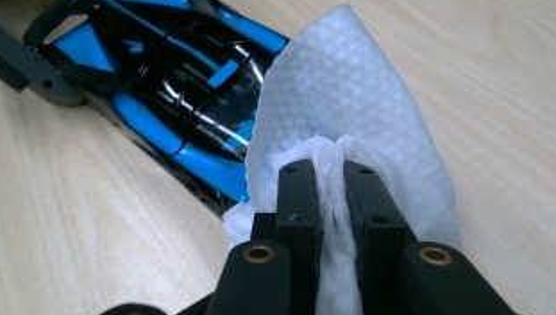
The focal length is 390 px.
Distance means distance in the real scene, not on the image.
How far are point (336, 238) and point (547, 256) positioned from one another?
0.08 meters

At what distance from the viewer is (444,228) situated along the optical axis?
9.7cm

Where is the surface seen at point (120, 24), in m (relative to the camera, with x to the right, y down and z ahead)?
(-0.062, -0.052, 0.154)

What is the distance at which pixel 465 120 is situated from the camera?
0.472 feet

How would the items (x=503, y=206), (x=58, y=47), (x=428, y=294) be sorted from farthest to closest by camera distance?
(x=58, y=47) > (x=503, y=206) > (x=428, y=294)

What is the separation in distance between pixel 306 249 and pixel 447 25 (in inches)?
5.50

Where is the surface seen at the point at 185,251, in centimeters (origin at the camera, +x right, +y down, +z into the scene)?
(-3.2, 3.2, 13.4)

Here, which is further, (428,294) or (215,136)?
(215,136)

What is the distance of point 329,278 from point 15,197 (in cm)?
13.9

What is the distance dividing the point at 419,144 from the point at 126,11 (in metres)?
0.12

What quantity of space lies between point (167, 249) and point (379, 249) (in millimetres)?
88

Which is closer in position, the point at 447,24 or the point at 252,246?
the point at 252,246

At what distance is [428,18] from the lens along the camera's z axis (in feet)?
0.56

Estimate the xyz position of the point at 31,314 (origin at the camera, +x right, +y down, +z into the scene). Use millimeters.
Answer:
(-83, 53, 130)

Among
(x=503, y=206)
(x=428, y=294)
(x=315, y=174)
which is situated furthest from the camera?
(x=503, y=206)

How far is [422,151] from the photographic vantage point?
0.314 ft

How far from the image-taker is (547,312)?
11.0 cm

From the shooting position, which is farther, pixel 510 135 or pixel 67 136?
pixel 67 136

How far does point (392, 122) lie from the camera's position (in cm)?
9.4

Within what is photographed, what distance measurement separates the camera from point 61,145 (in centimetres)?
16.4

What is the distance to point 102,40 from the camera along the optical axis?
0.15m

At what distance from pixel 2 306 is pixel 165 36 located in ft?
0.36

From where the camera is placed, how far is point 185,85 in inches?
5.42
